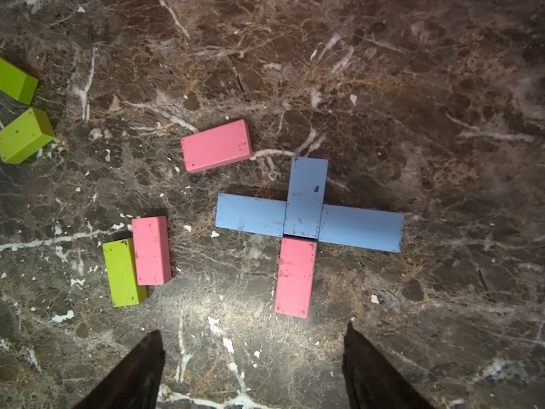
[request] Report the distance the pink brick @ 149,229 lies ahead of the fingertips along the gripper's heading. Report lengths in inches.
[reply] 4.8 inches
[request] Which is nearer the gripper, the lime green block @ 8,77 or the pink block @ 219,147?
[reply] the pink block
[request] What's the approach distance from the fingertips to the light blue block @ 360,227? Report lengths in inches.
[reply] 3.7 inches
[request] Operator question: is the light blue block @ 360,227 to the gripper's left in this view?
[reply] no
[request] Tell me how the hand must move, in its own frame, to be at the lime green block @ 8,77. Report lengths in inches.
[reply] left 10.3 inches / up 3.8 inches / forward 8.4 inches
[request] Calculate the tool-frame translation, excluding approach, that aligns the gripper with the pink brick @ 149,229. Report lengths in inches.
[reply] left 3.8 inches / down 0.9 inches
